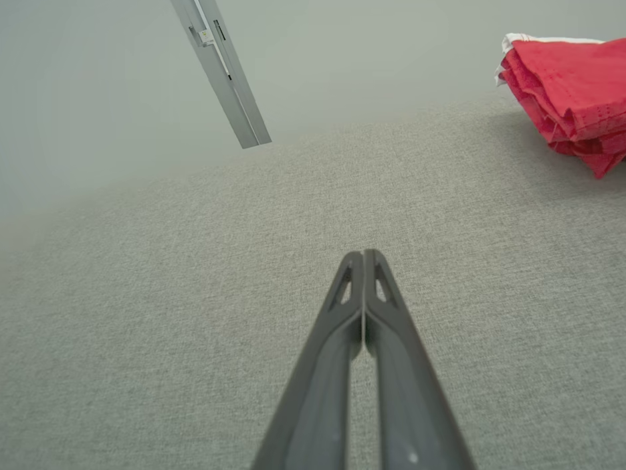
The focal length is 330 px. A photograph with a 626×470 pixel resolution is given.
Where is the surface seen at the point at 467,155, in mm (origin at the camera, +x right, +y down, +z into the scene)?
(134, -69, 274)

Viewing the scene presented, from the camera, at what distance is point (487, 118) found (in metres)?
0.314

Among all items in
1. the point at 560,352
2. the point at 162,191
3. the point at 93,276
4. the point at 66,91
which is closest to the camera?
the point at 560,352

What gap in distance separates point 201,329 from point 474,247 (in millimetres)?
181

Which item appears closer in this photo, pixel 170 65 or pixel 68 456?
pixel 68 456

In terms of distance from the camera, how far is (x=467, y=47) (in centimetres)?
60.3

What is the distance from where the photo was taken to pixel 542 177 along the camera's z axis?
0.227m

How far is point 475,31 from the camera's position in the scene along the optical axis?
1.920 feet

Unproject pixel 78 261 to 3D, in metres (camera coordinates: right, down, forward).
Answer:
(-0.220, 0.025, 0.332)

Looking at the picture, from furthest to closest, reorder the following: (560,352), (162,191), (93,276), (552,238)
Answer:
1. (162,191)
2. (93,276)
3. (552,238)
4. (560,352)

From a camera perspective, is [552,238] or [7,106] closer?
[552,238]

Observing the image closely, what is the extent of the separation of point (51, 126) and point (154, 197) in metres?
0.607

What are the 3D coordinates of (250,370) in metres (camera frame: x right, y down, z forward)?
(-0.034, 0.075, 0.188)

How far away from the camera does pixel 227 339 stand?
20.7cm

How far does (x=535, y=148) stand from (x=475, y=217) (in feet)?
0.330

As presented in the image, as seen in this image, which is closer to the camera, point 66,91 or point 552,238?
point 552,238

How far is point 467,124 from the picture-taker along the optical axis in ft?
1.042

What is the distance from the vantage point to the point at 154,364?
212 millimetres

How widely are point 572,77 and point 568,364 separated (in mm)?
184

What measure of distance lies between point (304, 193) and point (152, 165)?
65.9 cm

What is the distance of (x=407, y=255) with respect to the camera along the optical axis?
0.211 meters

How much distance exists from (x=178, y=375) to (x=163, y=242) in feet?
0.460

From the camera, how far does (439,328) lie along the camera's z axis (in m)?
0.171
